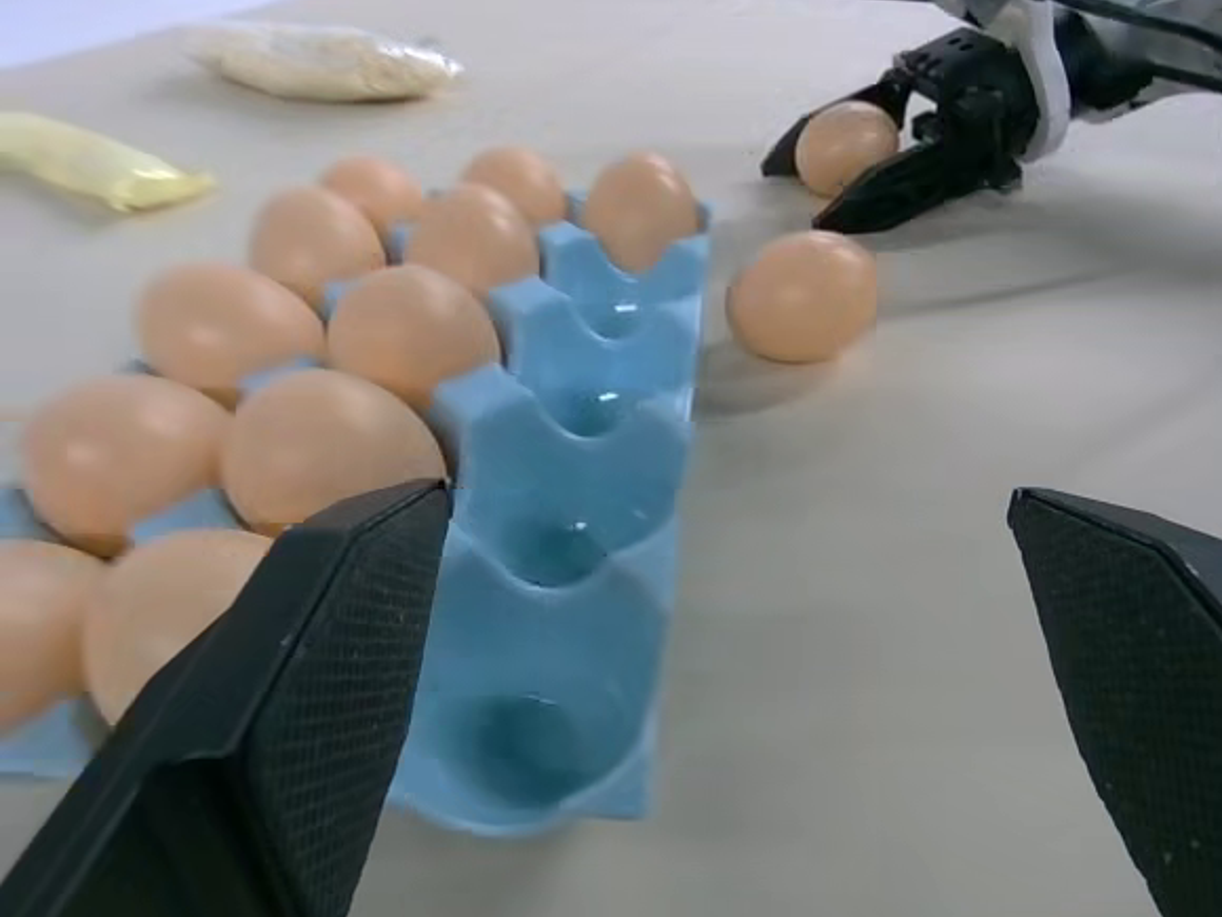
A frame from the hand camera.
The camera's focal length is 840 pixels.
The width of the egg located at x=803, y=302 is 48 mm.
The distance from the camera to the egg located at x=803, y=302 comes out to 262 mm.
